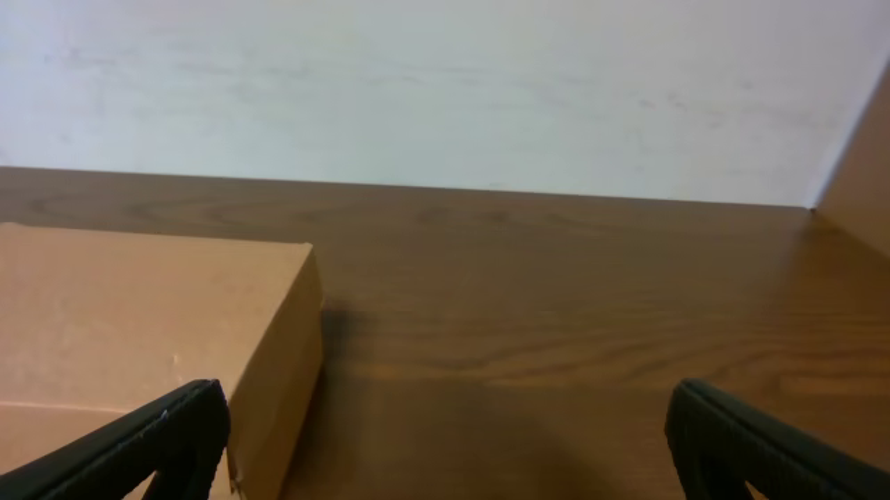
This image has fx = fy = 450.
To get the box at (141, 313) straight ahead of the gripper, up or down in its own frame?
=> Down
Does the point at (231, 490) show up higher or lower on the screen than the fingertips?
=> Lower
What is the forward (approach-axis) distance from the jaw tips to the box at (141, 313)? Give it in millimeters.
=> Approximately 104 mm
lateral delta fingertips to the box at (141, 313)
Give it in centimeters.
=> Left: 14.0 cm
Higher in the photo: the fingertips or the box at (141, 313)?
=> The box at (141, 313)
